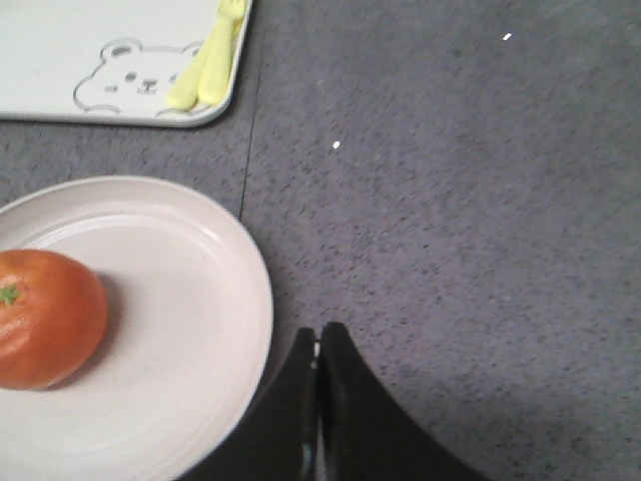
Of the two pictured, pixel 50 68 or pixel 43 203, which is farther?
pixel 50 68

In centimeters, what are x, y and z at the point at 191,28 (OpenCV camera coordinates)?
(-11.2, -17.9, 44.3)

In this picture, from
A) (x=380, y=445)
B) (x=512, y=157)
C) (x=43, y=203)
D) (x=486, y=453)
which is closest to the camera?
(x=380, y=445)

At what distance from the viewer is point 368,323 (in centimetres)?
28.7

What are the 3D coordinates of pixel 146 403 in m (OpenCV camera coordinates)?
(-0.090, 0.092, 0.263)

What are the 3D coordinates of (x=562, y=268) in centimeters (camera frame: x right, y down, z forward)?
(15.2, 2.4, 30.9)

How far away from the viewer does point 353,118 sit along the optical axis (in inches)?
15.15

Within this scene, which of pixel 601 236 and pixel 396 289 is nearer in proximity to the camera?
pixel 396 289

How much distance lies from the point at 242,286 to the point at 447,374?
4.92 inches

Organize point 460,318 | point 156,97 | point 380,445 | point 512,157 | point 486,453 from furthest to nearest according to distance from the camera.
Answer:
point 156,97, point 512,157, point 460,318, point 486,453, point 380,445

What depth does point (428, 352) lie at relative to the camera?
0.278m

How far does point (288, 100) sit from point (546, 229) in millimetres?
213

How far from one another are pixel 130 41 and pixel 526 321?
38.5 cm

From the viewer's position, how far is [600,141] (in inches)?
14.58

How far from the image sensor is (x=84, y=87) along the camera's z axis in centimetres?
39.8

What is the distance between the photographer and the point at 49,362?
0.238 meters

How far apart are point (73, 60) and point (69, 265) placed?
0.792ft

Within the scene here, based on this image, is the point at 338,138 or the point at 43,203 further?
the point at 338,138

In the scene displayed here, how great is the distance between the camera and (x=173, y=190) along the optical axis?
12.26 inches

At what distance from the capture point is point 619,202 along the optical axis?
0.338m

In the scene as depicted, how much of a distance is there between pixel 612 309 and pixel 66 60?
0.446m

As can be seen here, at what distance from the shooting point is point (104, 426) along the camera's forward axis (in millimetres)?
257
